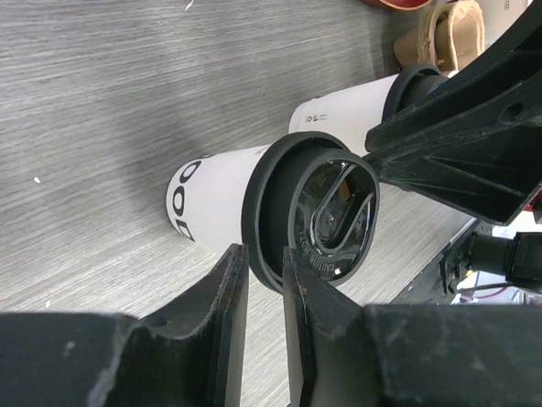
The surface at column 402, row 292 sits 493 mm from the camera.
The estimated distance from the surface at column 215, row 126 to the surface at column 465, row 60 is 323 mm.
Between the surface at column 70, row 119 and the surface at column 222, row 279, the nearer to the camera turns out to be the surface at column 222, row 279.
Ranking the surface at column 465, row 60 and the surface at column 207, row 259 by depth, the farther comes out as the surface at column 465, row 60.
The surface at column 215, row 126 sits 271 mm from the camera.
